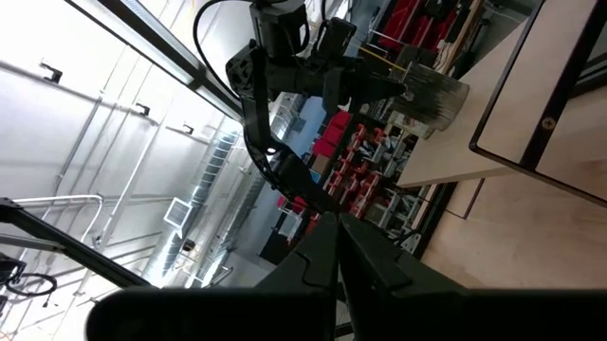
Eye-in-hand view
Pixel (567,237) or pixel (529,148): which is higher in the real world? Pixel (529,148)
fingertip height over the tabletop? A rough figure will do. Roughly 10 in
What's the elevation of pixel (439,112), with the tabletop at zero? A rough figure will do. Roughly 7 in
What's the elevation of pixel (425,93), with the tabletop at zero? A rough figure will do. Roughly 8 in
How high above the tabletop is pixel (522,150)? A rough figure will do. Roughly 6 in
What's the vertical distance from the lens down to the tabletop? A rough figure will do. Roughly 10 in
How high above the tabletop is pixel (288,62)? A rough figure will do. Roughly 16 in
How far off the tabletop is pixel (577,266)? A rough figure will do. Roughly 0 in
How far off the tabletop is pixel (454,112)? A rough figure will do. Roughly 6 in
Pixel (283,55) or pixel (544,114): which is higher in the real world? Pixel (283,55)
